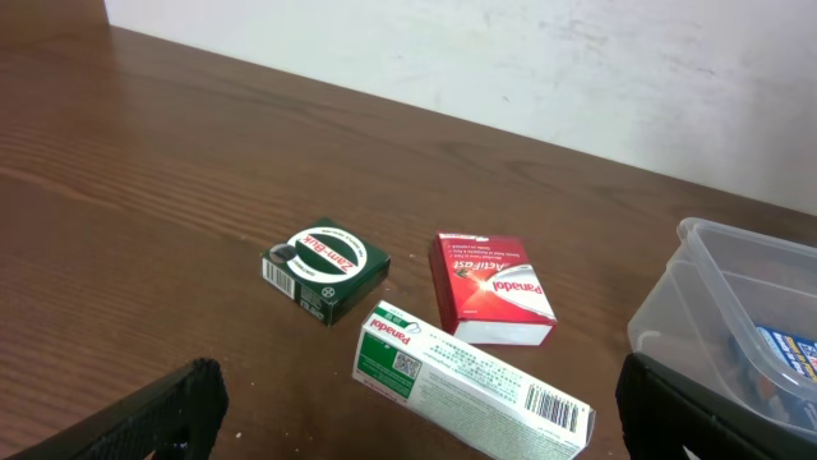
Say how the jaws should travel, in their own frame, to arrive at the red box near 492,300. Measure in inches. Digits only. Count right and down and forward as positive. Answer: (2.1, 3.7, 6.3)
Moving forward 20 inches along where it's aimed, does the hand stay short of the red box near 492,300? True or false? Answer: false
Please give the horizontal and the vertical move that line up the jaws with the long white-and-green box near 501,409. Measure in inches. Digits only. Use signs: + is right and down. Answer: (1.7, 3.7)
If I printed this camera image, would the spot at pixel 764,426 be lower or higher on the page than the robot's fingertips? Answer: lower
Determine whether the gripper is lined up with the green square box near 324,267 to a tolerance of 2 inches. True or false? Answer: false
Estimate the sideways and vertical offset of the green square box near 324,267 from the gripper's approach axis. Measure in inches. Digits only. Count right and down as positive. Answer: (-2.3, 2.9)
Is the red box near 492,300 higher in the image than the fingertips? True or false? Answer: true
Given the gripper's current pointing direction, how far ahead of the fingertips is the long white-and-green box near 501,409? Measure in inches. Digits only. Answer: 2.8
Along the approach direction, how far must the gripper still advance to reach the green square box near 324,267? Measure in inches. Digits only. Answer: 6.6
